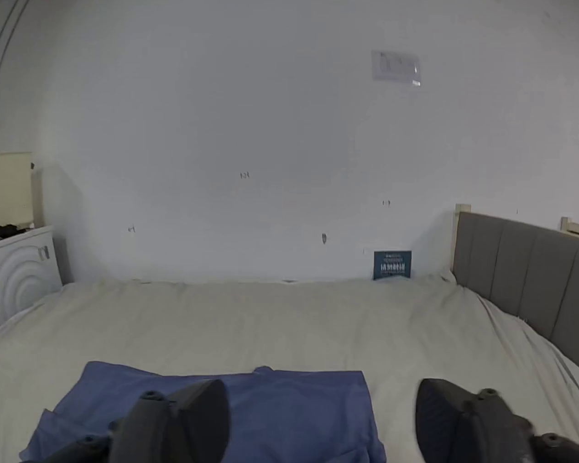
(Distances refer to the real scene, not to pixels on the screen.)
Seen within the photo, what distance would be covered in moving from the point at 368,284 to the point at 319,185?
461 mm

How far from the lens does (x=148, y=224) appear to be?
1.202m

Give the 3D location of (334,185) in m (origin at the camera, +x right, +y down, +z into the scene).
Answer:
(0.188, -0.199, 1.087)

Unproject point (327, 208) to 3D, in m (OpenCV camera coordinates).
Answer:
(0.162, -0.099, 1.103)

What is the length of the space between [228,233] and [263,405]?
0.849 meters

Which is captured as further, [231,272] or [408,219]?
[231,272]

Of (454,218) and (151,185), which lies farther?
(151,185)

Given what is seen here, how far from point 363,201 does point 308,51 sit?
0.739 metres

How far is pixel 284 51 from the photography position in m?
1.021

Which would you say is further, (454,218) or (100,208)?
(100,208)

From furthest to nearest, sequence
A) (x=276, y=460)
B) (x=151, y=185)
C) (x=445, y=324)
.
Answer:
(x=151, y=185), (x=445, y=324), (x=276, y=460)

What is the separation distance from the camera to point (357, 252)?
43.87 inches

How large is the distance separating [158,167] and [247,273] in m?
0.681

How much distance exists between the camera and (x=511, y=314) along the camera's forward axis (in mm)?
530

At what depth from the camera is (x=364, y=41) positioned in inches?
38.29

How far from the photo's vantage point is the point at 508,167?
96.6 cm

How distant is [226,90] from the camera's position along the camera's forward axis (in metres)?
1.073

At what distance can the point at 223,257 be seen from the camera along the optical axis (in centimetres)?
117.9

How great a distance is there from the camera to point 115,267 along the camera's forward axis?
4.139 feet

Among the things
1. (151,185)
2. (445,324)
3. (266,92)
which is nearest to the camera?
(445,324)

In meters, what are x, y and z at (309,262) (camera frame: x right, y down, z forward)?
(0.088, 0.135, 1.142)

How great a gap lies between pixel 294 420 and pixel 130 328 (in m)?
0.613

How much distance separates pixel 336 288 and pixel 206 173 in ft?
2.504
